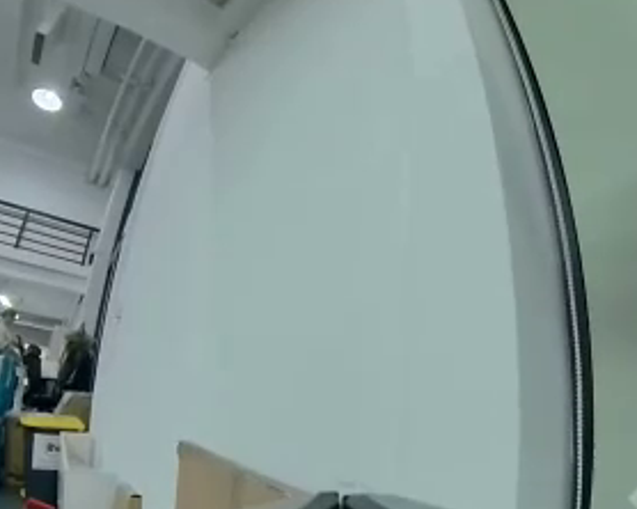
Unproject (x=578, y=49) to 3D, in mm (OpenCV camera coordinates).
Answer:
(448, -392, 503)

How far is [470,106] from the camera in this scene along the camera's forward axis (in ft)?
1.15

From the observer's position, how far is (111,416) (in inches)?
55.11

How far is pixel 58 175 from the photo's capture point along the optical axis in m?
5.98

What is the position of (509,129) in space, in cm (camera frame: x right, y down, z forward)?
(21.4, -15.1, 36.5)

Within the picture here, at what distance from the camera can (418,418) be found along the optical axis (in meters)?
0.27

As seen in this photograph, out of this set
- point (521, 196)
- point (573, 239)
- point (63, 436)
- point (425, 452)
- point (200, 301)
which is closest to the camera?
point (425, 452)

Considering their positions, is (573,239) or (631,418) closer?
(631,418)

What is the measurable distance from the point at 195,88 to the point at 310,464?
2.23 m

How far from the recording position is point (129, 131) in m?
5.87

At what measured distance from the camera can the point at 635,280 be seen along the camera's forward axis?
0.33m

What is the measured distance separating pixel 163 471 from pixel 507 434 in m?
0.86

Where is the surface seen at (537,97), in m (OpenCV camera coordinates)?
(0.365, -0.285, 0.525)

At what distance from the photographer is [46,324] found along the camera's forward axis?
5.31 m

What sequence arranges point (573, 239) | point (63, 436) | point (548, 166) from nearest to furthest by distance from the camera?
1. point (573, 239)
2. point (548, 166)
3. point (63, 436)

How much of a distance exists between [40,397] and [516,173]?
577.8 cm

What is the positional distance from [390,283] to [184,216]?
1010mm

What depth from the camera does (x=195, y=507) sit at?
1.709ft

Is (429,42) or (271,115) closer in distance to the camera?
(429,42)

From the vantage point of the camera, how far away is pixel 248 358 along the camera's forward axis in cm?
56.5

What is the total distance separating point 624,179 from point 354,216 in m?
0.38

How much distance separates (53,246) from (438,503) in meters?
7.25

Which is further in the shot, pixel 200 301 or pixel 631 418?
pixel 200 301
